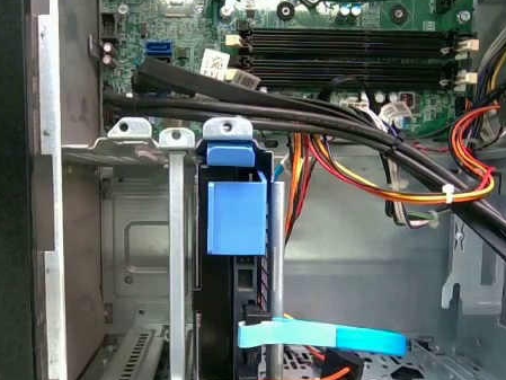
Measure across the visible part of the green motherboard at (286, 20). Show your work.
True span ≈ 24.1 cm
Edges: (101, 20), (470, 20)
Span in the image = 470 - 101 = 369 px
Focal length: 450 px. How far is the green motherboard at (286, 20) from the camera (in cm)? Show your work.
Depth = focal length × true span / span in the image = 450 × 24.1 / 369 = 29.4 cm
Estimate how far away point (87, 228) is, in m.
0.275
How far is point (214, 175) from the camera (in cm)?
16.1
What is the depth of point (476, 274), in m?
0.265
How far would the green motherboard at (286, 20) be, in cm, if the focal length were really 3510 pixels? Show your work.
Depth = focal length × true span / span in the image = 3510 × 24.1 / 369 = 229.2 cm
